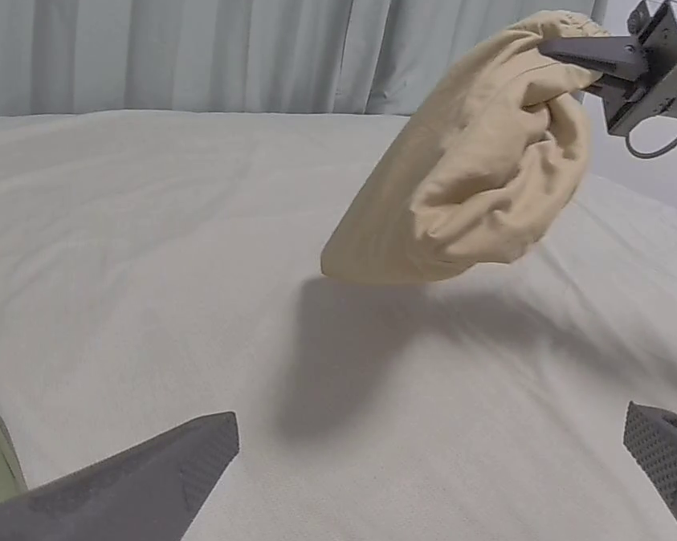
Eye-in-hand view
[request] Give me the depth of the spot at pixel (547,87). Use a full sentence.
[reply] The camera sees the spot at pixel (547,87) at a depth of 18.8 centimetres.
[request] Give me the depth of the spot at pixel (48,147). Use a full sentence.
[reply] The camera sees the spot at pixel (48,147) at a depth of 68.5 centimetres.
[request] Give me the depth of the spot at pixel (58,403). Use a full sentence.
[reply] The camera sees the spot at pixel (58,403) at a depth of 27.2 centimetres.
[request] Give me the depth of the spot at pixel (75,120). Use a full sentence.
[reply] The camera sees the spot at pixel (75,120) at a depth of 85.2 centimetres.
